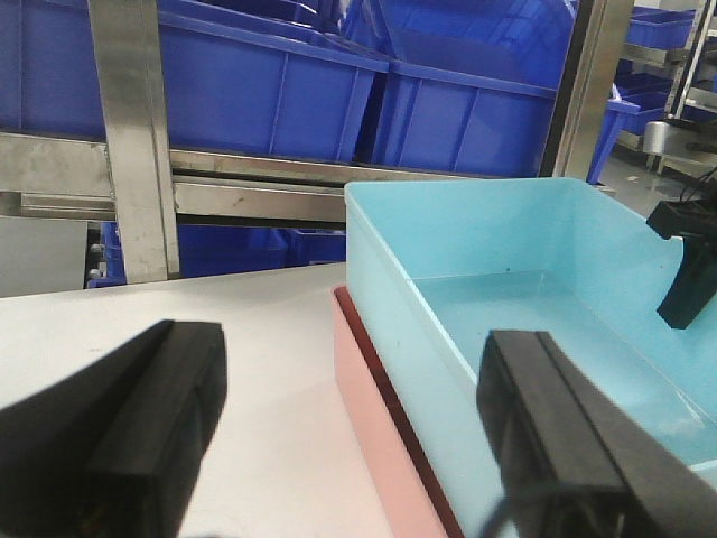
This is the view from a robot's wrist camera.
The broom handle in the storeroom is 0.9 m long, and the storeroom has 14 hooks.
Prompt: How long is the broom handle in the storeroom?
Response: The broom handle is 0.9 m long.

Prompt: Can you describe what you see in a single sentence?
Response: An open, light-coloured container stands on a pale surface in front of metal shelving stacked with bins, with dark gripper fingers at the bottom edge and another dark gripper-like part at the right.

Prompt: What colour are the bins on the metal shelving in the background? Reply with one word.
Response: Blue

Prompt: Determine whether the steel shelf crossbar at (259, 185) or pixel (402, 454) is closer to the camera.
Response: pixel (402, 454)

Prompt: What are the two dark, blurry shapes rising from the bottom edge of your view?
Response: They look like the fingers of your own gripper.

